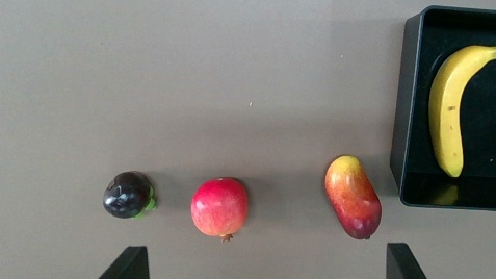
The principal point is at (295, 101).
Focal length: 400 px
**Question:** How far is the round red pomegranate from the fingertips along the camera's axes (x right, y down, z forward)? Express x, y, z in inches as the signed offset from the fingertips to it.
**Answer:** (-3.5, 2.9, 14.3)

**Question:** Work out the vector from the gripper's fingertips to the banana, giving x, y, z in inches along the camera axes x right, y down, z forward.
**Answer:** (9.3, -4.5, 14.3)

